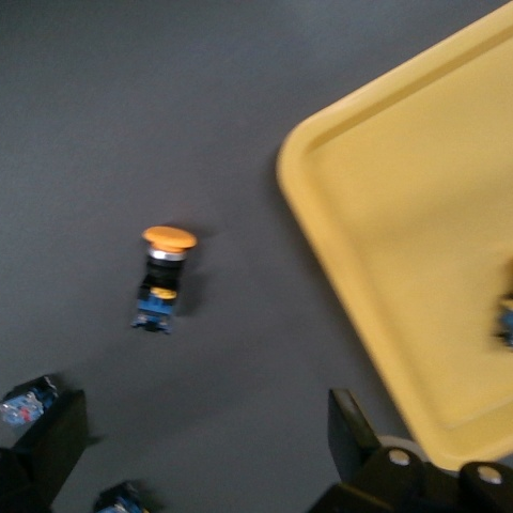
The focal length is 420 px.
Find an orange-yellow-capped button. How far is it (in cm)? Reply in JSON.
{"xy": [170, 239], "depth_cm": 30.7}
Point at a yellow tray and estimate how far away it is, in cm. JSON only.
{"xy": [426, 179], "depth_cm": 32.1}
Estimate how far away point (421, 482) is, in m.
0.096
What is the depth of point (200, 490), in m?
0.402
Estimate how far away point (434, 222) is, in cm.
33.1
